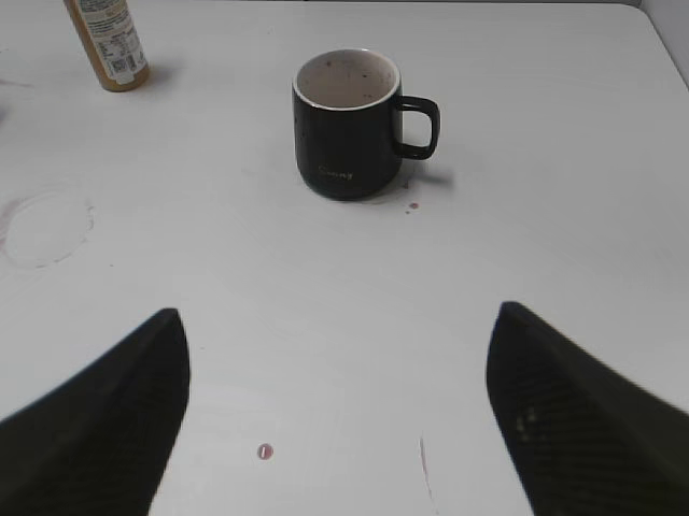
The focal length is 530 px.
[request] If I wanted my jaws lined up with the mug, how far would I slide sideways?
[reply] Right: 1.7 cm
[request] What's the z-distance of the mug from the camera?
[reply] About 39.4 cm
